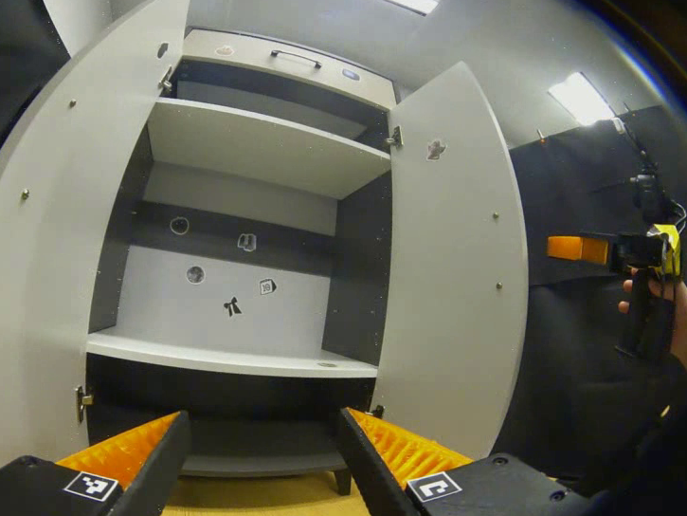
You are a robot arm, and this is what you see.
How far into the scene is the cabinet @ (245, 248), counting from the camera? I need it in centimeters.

Estimated at 61.9 cm.

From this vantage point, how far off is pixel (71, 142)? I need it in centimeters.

Estimated at 15.7 cm.

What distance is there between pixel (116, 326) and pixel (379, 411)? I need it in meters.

Around 0.528 m.

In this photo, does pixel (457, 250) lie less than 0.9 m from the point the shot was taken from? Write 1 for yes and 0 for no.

1

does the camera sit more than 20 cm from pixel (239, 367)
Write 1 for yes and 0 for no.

1

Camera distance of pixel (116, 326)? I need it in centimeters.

Around 46.4 cm.

